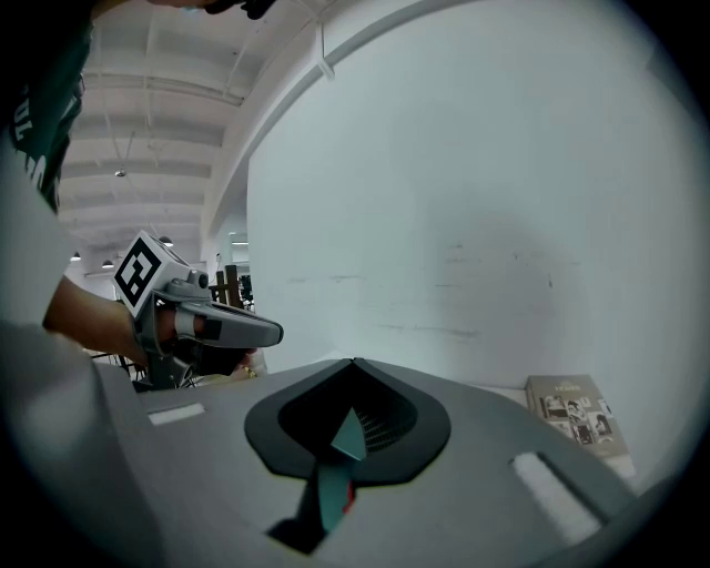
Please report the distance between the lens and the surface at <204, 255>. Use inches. Approximately 145.7 inches
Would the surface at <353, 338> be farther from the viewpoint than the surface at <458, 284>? Yes
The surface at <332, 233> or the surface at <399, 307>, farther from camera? The surface at <332, 233>
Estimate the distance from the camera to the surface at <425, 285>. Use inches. Approximately 15.8 inches
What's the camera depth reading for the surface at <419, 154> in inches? Approximately 14.3 inches
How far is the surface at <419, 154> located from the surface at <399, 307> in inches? Approximately 16.5 inches
